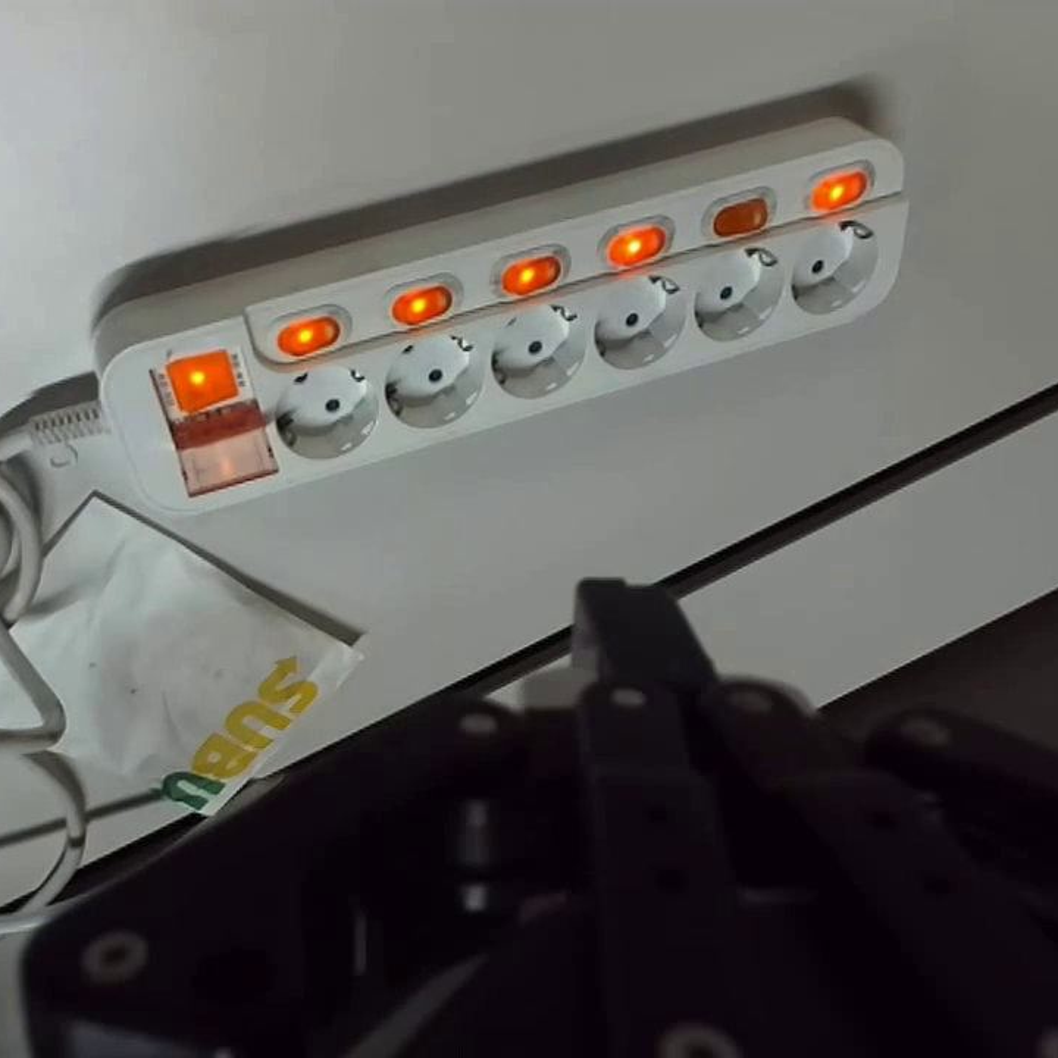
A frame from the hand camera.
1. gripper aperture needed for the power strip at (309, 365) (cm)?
8.0 centimeters
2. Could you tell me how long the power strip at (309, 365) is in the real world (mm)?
315 millimeters
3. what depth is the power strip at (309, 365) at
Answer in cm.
38.3 centimeters
